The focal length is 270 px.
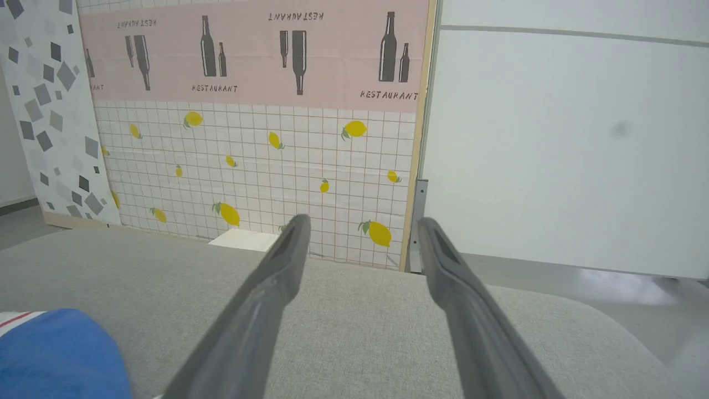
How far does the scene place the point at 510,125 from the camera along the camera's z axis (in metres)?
0.932

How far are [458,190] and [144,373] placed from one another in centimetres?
100.0

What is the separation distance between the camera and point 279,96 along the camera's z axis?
891 millimetres

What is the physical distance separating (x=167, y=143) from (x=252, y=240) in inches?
19.47

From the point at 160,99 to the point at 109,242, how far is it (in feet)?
2.268

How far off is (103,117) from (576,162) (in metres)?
1.774

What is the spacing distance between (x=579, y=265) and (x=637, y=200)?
0.297 meters

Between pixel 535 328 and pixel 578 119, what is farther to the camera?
pixel 578 119

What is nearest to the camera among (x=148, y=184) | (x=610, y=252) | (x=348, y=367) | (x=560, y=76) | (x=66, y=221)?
(x=348, y=367)

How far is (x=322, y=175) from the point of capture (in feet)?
3.092

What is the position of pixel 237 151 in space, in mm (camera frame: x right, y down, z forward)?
(-419, -167, 978)

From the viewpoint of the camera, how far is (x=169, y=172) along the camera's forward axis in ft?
3.492

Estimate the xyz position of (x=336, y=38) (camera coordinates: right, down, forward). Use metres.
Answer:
(-0.054, -0.474, 0.806)

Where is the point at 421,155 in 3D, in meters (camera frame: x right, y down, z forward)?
(0.246, -0.155, 1.007)

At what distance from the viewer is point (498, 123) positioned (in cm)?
93.7

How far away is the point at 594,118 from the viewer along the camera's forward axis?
2.870 ft

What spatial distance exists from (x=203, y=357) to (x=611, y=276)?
146.1 centimetres

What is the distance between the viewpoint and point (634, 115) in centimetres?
84.8

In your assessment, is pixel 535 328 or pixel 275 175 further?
pixel 275 175

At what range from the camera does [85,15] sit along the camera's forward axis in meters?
0.929

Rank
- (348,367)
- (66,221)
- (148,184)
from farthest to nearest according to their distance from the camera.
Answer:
(66,221) → (148,184) → (348,367)

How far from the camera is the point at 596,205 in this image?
37.48 inches

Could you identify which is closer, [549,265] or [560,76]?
[560,76]
